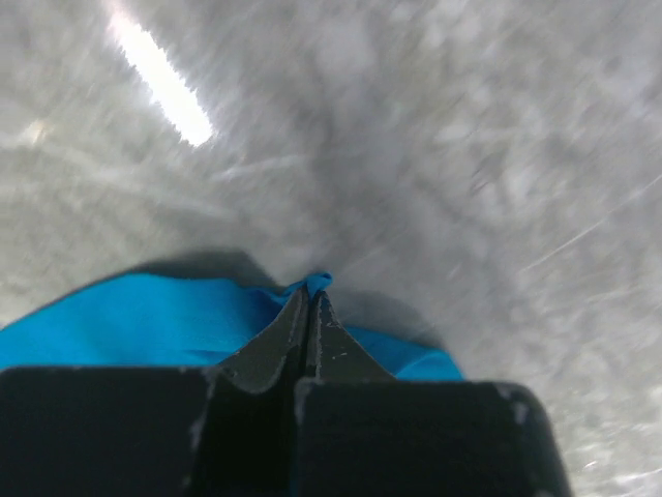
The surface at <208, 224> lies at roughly 138 mm from the camera.
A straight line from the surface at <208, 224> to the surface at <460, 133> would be 88 mm long.
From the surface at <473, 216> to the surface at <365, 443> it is 122 mm.
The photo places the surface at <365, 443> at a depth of 30 mm.
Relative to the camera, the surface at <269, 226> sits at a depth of 139 mm.
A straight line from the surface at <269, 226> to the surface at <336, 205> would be 24 mm long.
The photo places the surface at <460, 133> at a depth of 125 mm.
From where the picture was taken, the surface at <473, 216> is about 140 mm away.
